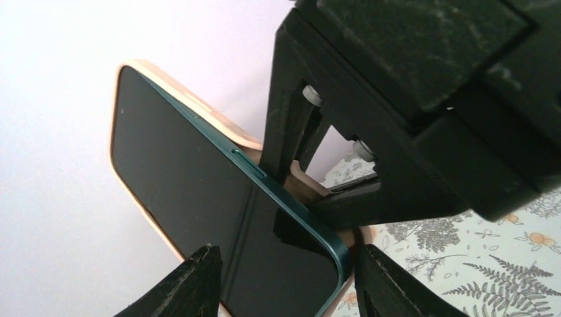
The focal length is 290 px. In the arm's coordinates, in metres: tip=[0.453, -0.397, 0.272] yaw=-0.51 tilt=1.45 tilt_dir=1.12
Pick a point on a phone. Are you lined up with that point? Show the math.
Phone: pixel (209, 198)
Where the gripper would land if lowered vertically: (299, 278)
Gap right in the picture ≈ -0.032 m
Gap up in the picture ≈ 0.033 m
Picture right, in the arm's axes = (cos(yaw), sin(yaw)) = (cos(-0.51), sin(-0.51)) = (0.873, -0.488)
Picture up, in the arm's axes = (-sin(yaw), cos(yaw)) = (0.488, 0.873)
Move = gap right * picture right + gap up * picture up = -0.032 * (0.873, -0.488) + 0.033 * (0.488, 0.873) = (-0.012, 0.044) m
New position = tip + move = (0.453, -0.397) + (-0.012, 0.044) = (0.441, -0.353) m
Length of the move = sqrt((-0.012)^2 + 0.044^2) = 0.046 m
Lined up (within 0.02 m)? 0.046 >= 0.02, so no
